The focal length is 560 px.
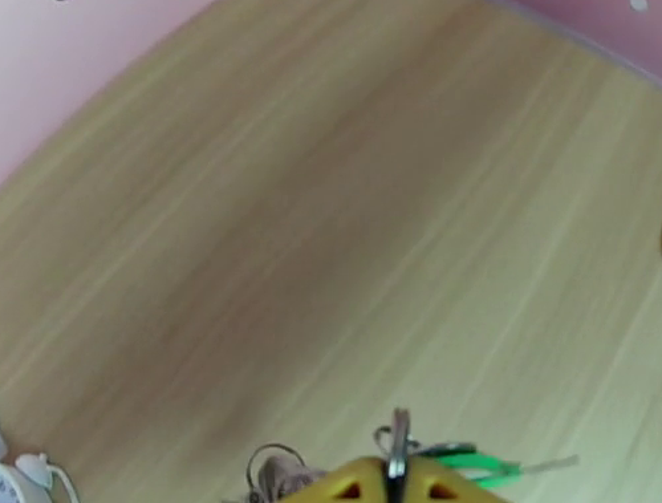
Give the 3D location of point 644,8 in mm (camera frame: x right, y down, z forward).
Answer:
(364, -283, 531)

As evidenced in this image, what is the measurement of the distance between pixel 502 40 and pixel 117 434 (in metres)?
0.54

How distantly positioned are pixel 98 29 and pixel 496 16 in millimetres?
457

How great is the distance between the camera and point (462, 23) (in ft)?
1.90

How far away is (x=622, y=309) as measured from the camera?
0.40 m

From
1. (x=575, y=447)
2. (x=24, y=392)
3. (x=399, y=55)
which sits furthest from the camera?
(x=399, y=55)

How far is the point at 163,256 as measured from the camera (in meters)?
0.47

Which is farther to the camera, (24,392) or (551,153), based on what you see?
(551,153)

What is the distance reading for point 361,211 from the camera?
0.47 m

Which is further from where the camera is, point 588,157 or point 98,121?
point 98,121

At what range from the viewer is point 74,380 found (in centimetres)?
42.3

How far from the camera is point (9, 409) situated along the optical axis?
414 millimetres

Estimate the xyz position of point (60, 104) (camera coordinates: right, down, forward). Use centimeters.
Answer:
(-31.5, -15.9, 56.1)

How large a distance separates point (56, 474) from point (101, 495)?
46 millimetres

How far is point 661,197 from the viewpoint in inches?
17.59

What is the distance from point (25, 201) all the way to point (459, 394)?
46.4cm

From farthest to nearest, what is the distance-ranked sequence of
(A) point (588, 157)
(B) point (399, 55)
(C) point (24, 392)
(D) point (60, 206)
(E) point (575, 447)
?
(B) point (399, 55) → (D) point (60, 206) → (A) point (588, 157) → (C) point (24, 392) → (E) point (575, 447)

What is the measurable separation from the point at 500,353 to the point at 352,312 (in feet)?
0.39

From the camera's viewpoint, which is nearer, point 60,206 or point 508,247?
point 508,247

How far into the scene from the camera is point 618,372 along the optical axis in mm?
379

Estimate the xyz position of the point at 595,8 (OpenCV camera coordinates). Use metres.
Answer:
(0.322, -0.299, 0.584)

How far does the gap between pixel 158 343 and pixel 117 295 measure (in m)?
0.06

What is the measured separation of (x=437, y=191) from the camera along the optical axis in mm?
473
